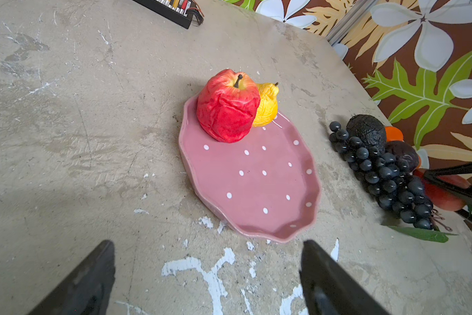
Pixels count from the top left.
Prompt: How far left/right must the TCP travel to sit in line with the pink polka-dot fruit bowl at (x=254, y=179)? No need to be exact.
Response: It's 0.05 m to the right.

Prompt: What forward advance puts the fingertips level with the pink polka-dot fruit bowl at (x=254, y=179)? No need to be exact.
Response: That'd be 0.15 m.

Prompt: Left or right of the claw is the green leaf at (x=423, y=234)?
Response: Pretty sure it's right.

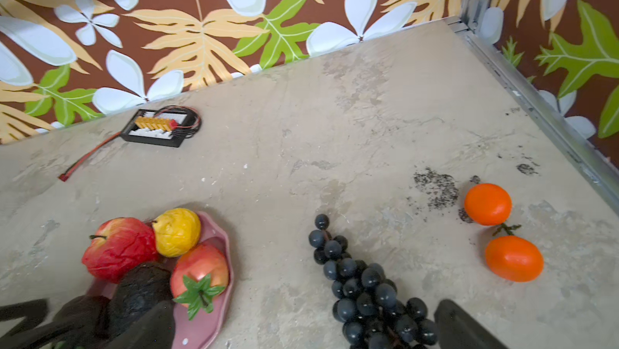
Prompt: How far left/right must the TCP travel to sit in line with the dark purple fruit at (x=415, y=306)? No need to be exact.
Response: It's 0.10 m to the right.

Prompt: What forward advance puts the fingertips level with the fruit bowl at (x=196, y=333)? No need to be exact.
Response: That'd be 0.12 m.

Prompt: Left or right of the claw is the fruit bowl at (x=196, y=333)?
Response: Pretty sure it's left.

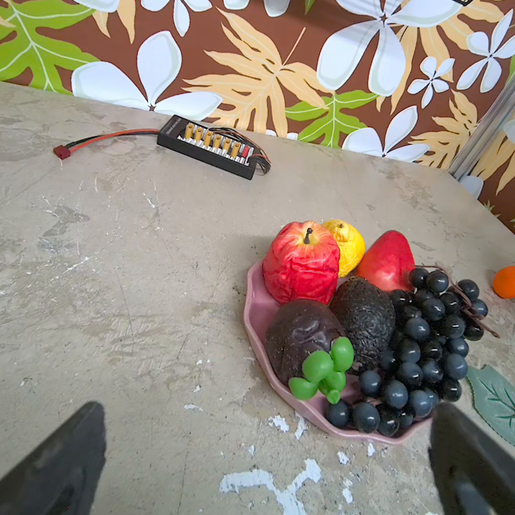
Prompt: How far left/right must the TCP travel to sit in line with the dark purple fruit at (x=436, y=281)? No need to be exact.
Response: It's 0.15 m to the right.

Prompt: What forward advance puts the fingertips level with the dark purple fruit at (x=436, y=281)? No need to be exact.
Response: That'd be 0.19 m.

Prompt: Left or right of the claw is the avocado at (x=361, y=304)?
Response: Pretty sure it's right.

